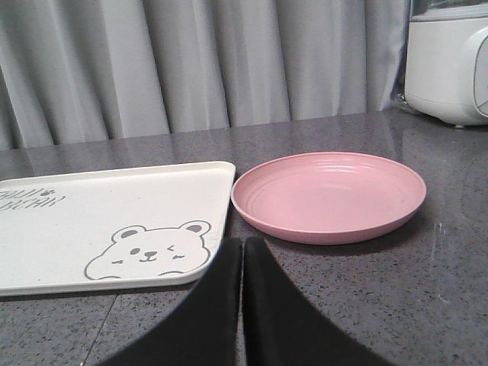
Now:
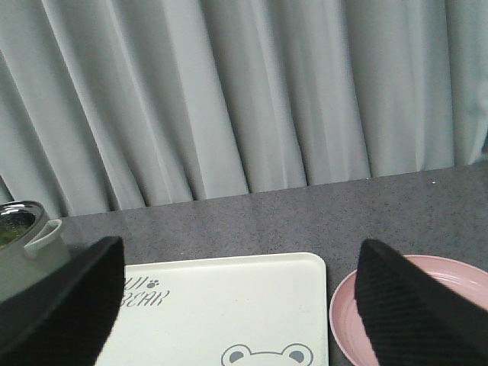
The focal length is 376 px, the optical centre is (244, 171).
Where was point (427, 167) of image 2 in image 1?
[342, 112]
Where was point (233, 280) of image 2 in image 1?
[139, 185]
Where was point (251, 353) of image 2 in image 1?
[146, 230]
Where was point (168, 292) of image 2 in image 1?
[63, 197]
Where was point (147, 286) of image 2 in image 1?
[40, 194]
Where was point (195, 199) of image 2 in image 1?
[111, 138]
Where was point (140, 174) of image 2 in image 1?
[50, 108]
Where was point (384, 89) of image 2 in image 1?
[305, 30]
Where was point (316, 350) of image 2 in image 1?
[215, 223]
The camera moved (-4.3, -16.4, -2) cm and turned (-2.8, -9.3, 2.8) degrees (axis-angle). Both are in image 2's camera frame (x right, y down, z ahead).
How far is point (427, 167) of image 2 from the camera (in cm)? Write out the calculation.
Match in image 1: (342, 112)
Lens distortion: small
Corrected for the turn = (342, 112) rotated by (2.8, 9.3, -2.8) degrees = (408, 82)
Shift in y = 82 - 167 = -85 px
Pixels from centre = 82 - 171 = -89 px
Depth = (focal length * move down - pixels from centre * move ahead) / shift = (376 * (-16.4) - (-89) * (-2)) / (-85) = (-6166.4 - 178) / (-85) = -6344.4 / (-85) = 74.6 cm
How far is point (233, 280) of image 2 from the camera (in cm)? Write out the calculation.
Match in image 1: (139, 185)
Lens distortion: small
Corrected for the turn = (139, 185) rotated by (2.8, 9.3, -2.8) degrees = (203, 170)
Shift in y = 170 - 280 = -110 px
Pixels from centre = 170 - 171 = -1 px
Depth = (focal length * move down - pixels from centre * move ahead) / shift = (376 * (-16.4) - (-1) * (-2)) / (-110) = (-6166.4 - 2) / (-110) = -6168.4 / (-110) = 56.1 cm
